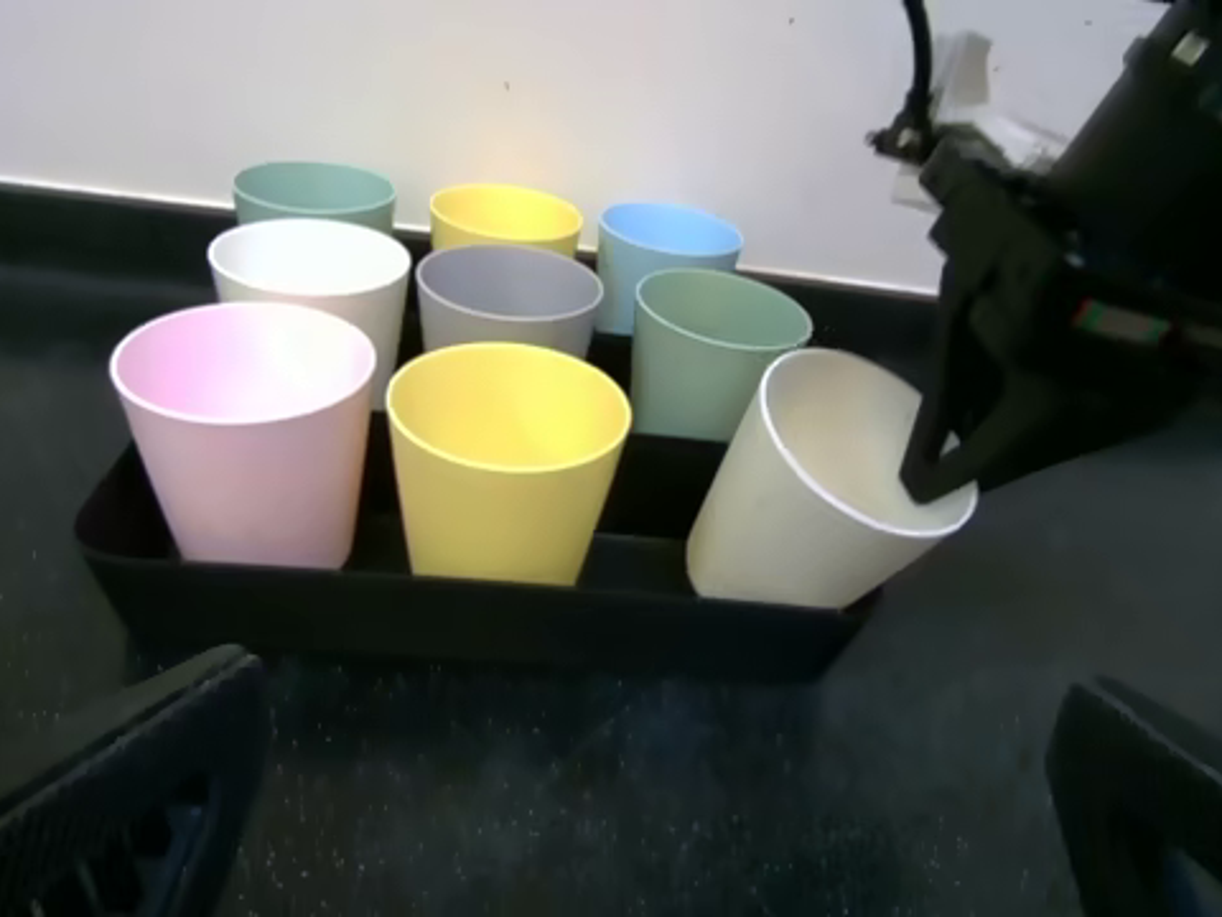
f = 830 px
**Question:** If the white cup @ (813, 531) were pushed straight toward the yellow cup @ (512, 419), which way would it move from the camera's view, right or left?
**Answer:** Left

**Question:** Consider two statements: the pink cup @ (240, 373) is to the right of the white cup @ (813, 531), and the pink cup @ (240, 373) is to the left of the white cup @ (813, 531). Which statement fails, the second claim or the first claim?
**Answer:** The first claim

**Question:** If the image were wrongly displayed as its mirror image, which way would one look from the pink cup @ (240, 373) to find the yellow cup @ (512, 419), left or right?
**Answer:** Left

